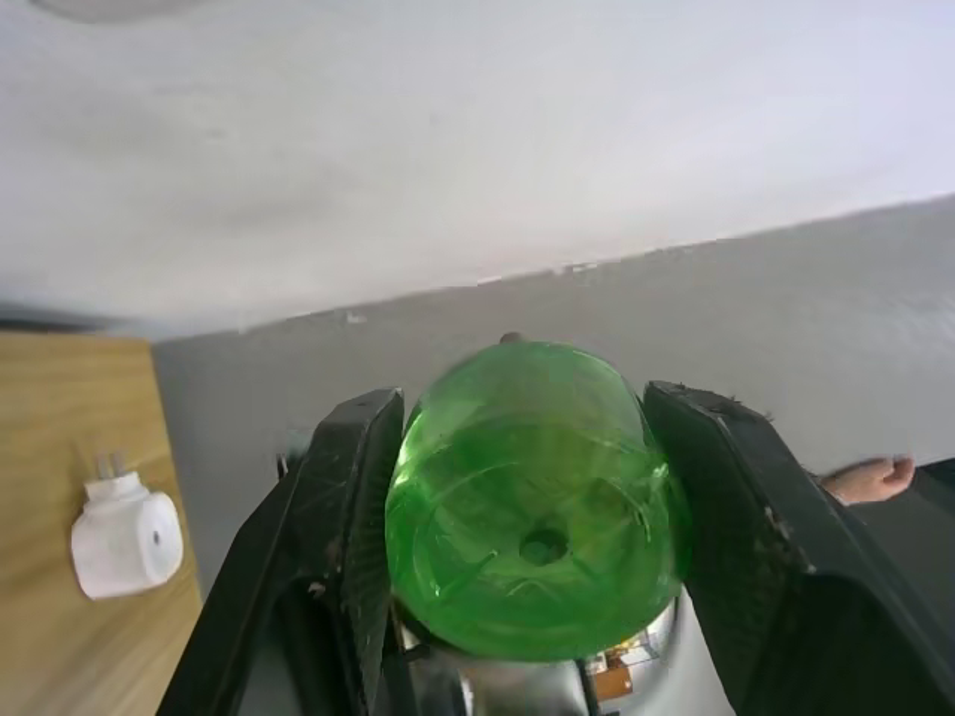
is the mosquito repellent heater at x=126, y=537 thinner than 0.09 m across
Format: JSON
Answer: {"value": true}
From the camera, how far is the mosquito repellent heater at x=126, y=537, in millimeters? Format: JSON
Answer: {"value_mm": 349}
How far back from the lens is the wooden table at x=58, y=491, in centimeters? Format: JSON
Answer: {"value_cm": 34.2}
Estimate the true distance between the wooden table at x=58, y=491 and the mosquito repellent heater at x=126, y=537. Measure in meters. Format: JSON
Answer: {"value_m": 0.047}
